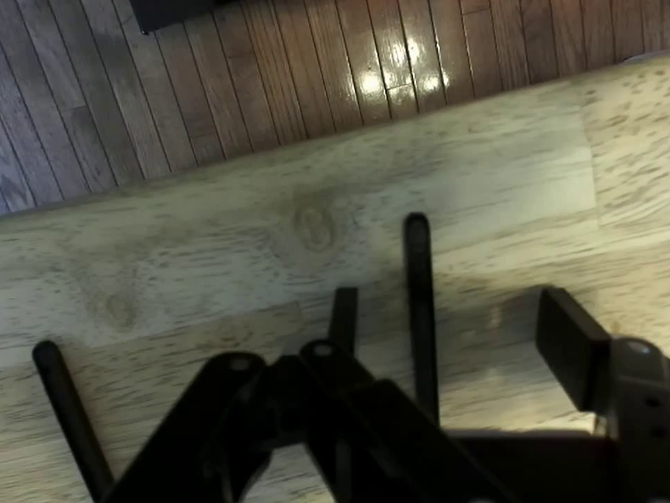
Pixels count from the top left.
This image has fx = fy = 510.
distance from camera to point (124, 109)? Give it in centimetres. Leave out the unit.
104.5

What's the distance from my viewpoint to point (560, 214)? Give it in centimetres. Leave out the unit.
15.8

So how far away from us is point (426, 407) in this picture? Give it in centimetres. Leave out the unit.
17.5

